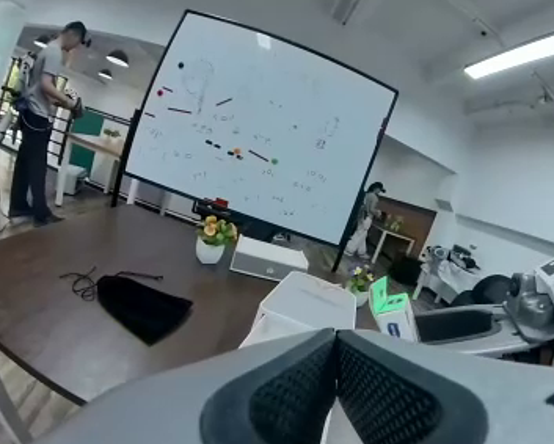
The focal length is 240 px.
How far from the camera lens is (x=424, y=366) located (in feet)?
0.198

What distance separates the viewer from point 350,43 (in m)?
2.737

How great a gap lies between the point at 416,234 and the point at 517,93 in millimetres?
3100

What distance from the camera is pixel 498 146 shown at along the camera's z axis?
8.330ft

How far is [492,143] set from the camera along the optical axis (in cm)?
266.2

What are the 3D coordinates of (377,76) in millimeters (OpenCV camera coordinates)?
(1373, -2140, 2869)

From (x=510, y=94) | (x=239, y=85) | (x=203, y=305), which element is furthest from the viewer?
(x=510, y=94)

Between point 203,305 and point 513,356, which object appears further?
point 203,305

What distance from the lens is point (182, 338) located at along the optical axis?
0.421 meters

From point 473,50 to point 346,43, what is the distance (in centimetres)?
172.2

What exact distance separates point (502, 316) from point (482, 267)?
3.523m

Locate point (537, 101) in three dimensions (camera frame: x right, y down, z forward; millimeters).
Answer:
(3091, -1520, 1596)

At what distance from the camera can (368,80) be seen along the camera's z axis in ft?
3.306

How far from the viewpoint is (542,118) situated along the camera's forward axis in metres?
1.786

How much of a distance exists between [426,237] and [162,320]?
4731mm

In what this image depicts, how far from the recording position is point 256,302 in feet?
2.036

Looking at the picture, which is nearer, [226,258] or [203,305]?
[203,305]

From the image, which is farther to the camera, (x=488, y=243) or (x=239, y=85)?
(x=488, y=243)

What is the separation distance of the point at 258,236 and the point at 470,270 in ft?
8.766

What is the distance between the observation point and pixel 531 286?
0.384ft

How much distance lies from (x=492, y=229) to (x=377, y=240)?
2325 millimetres

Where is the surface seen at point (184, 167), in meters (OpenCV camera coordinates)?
(-0.450, -0.259, 1.128)

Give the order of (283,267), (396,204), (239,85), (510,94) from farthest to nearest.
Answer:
(396,204)
(510,94)
(239,85)
(283,267)
